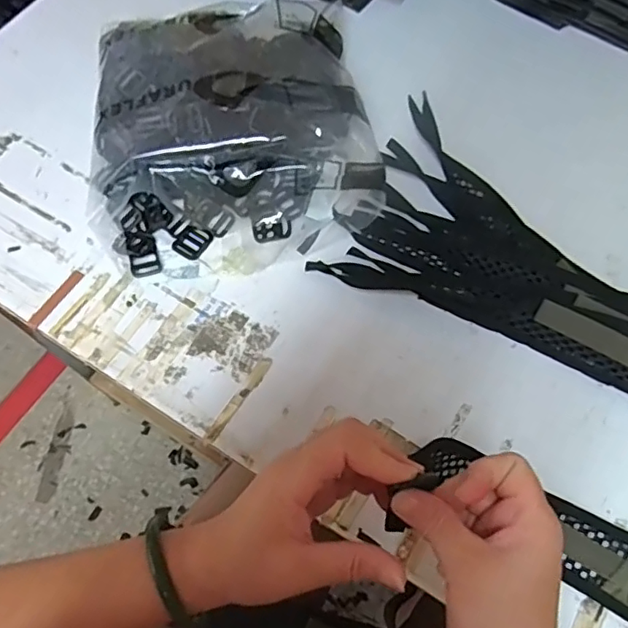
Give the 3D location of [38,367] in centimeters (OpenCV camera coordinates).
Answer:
(-58.7, 11.4, 124.8)

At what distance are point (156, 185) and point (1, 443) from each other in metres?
0.89

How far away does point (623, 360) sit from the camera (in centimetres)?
47.5

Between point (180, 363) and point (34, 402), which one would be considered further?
point (34, 402)

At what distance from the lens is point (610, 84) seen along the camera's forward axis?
0.64m

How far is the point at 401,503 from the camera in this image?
0.30 metres

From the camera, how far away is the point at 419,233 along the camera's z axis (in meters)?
0.54

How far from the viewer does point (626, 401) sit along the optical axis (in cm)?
48.5

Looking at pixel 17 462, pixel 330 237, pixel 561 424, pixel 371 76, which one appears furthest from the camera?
pixel 17 462

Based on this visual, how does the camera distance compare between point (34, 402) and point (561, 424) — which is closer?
point (561, 424)

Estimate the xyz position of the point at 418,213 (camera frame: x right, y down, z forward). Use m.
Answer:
(0.099, -0.096, 0.546)

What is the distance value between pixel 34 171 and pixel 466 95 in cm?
46.3

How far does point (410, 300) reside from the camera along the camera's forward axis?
20.41 inches

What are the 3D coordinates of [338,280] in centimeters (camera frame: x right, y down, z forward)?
(2.2, -3.0, 52.5)

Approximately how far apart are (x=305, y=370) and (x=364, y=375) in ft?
0.17

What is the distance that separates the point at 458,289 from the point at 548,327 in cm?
8.3

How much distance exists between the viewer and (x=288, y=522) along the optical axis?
297mm

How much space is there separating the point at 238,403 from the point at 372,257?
0.18m

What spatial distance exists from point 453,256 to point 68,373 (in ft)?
3.22

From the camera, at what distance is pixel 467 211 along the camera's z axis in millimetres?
545

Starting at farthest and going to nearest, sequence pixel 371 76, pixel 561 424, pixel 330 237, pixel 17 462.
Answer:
pixel 17 462 → pixel 371 76 → pixel 330 237 → pixel 561 424

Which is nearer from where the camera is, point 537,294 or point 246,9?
point 537,294

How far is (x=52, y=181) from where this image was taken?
570 mm
